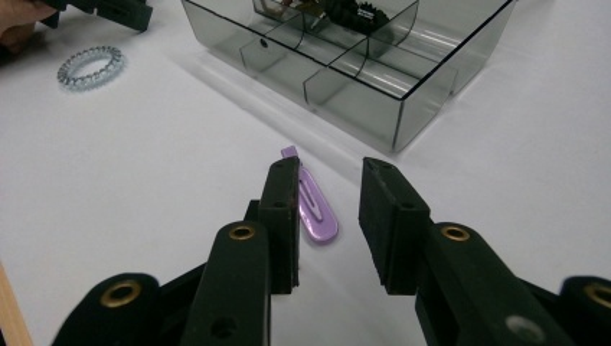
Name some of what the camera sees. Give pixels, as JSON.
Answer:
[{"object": "box", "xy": [404, 94]}]

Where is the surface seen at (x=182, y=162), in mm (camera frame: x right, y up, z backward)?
(-73, 6, -185)

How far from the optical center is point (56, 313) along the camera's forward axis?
138 millimetres

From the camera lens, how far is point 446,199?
6.06 inches

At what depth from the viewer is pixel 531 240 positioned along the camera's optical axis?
0.138 m

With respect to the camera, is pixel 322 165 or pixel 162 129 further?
pixel 162 129

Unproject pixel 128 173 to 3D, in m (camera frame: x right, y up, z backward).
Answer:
(-0.104, -0.001, -0.184)

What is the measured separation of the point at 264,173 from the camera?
174 mm

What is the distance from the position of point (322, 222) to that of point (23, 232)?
0.159 meters

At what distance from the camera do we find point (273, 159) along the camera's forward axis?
0.180 metres

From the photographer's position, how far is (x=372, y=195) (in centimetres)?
9.3

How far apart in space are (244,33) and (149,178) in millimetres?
102

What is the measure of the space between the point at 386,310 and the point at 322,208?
0.172 ft

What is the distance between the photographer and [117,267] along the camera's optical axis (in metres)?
0.149

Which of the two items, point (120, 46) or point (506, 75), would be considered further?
point (120, 46)

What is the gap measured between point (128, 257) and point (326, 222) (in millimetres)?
97

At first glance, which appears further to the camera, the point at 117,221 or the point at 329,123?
the point at 329,123

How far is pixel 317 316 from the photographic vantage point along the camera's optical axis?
0.127m
